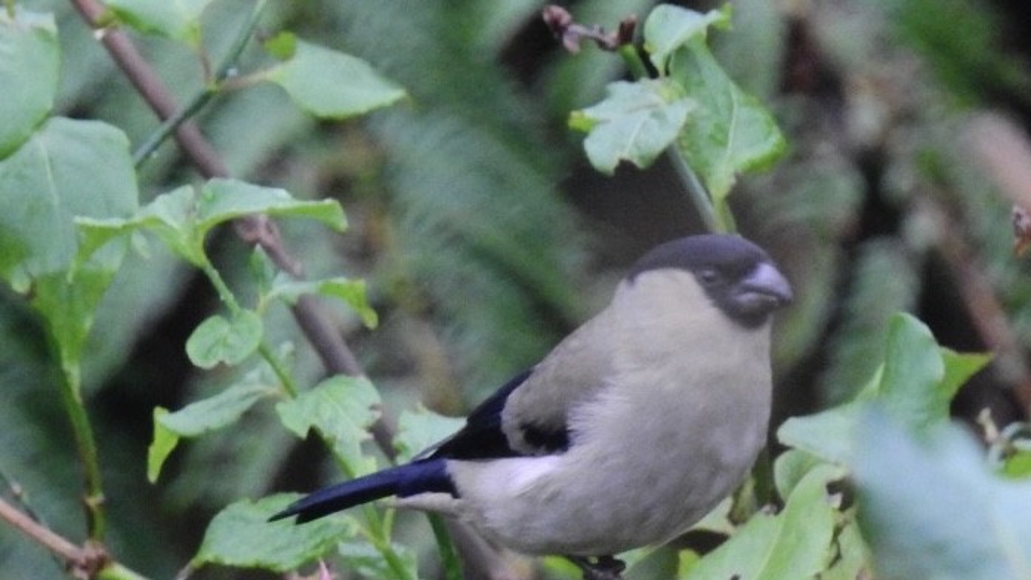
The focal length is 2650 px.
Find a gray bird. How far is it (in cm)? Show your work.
Location: (610, 417)
Edges: (277, 515), (787, 298)
Span in pixels = sqrt((787 - 277)^2 + (515 - 298)^2) = 554 px
Actual span: about 14.6 cm
Distance from the camera = focal length * actual span / span in pixels = 2650 * 14.6 / 554 = 69.8 cm
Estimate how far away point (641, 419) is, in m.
0.690
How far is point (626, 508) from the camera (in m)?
0.673
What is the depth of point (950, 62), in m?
0.860
